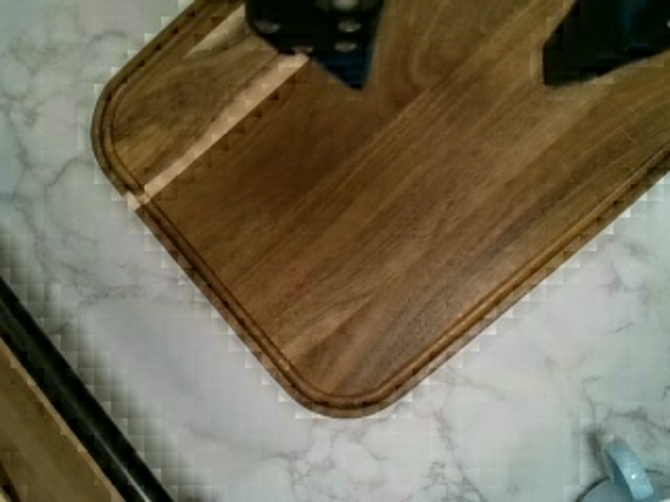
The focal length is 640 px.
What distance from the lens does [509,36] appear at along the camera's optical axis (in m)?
0.448

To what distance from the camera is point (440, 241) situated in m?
0.443

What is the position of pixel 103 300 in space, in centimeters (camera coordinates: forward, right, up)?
(47.6, -17.0, -3.6)

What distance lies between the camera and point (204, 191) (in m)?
0.462

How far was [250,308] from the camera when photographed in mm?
451

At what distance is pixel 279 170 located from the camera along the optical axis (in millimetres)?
457

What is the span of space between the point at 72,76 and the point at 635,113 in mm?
409

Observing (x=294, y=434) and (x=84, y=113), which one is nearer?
(x=294, y=434)

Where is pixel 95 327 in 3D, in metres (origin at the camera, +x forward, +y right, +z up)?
(0.476, -0.176, -0.056)

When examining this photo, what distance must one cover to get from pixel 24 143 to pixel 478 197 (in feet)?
1.119

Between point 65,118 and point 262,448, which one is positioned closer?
point 262,448

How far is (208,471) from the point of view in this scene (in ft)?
1.512

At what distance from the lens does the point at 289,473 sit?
1.491 ft

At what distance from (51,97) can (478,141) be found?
32.1 cm

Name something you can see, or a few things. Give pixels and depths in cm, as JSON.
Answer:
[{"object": "drawer handle", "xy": [34, 346], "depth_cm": 38.7}, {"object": "dark walnut tray", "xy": [400, 210], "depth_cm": 44.7}]

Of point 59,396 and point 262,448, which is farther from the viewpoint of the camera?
point 262,448

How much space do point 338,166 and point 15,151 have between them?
0.249m

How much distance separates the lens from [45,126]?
1.606ft
